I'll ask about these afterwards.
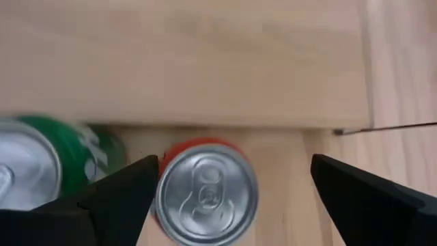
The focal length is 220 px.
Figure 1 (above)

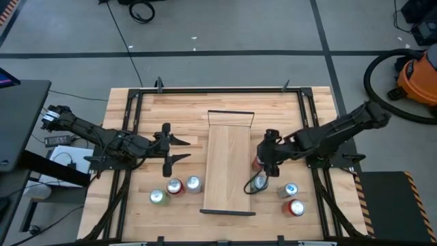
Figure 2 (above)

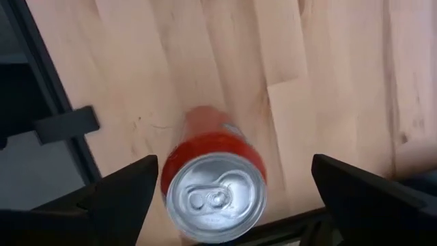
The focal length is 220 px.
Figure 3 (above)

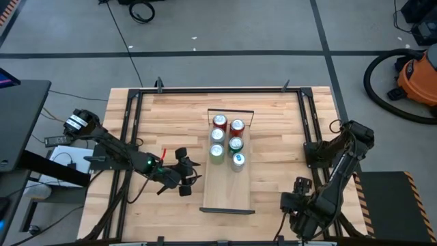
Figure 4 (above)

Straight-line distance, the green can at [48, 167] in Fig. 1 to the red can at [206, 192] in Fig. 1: 8 centimeters.
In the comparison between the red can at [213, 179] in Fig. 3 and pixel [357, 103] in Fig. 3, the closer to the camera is the red can at [213, 179] in Fig. 3.
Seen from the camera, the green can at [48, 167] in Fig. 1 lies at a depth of 11 centimeters.
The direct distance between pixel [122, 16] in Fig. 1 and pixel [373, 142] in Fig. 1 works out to 32 centimeters.
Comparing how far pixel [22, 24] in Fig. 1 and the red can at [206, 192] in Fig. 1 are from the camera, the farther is pixel [22, 24] in Fig. 1.
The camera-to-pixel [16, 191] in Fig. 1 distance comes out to 10 centimeters.
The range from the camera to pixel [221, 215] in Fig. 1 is 12 centimeters.
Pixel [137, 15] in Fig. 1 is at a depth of 20 centimeters.
